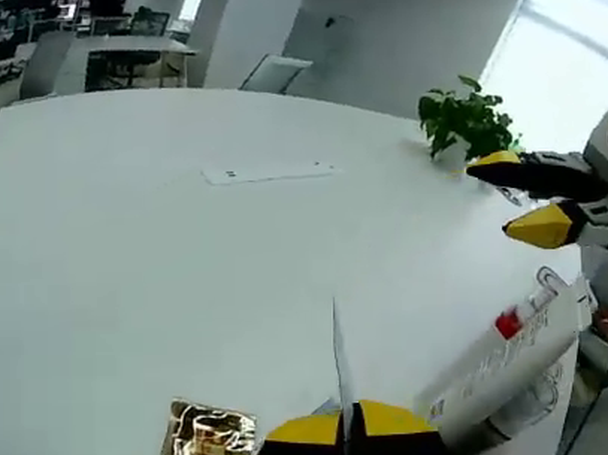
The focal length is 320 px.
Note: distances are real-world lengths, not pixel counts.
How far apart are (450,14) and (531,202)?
6.439 ft

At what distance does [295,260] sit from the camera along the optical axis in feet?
1.194

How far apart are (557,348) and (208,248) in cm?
32.6

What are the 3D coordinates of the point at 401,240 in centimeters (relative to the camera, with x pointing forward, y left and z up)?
(47.6, -15.1, -2.0)

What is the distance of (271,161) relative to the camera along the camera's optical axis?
1.873ft

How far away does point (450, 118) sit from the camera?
0.915 meters

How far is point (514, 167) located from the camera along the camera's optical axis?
0.208m

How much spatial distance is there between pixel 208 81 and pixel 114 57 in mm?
1081

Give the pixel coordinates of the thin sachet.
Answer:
(338, 364)

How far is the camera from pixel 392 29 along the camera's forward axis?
2.454 m

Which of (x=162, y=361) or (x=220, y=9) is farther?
(x=220, y=9)

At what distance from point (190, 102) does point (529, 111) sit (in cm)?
236.4

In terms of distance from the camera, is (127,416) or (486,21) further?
(486,21)

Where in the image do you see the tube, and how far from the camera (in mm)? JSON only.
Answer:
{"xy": [510, 357], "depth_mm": 130}

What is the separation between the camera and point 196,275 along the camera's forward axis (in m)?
0.301

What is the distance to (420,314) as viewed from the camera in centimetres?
34.6

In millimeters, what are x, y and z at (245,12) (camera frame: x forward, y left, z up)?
(2202, 547, 1831)

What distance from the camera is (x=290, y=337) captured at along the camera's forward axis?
272 millimetres

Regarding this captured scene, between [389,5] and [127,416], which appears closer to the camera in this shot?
[127,416]
